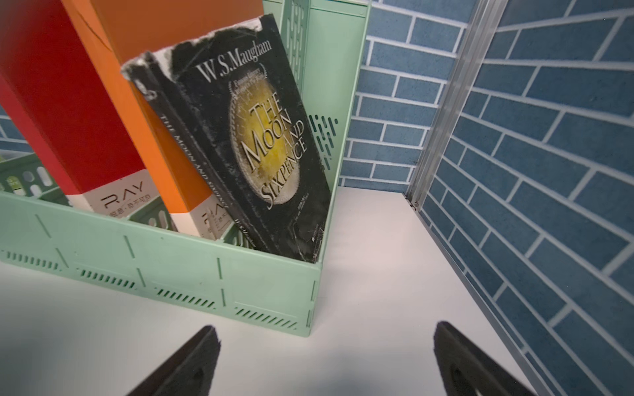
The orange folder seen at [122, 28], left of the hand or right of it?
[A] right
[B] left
B

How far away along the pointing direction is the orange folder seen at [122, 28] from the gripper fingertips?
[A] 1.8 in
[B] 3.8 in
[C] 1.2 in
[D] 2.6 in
B

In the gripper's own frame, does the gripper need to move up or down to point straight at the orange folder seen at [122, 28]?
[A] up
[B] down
A

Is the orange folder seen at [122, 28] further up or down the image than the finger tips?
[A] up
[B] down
A

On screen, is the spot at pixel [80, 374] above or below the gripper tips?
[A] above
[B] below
B

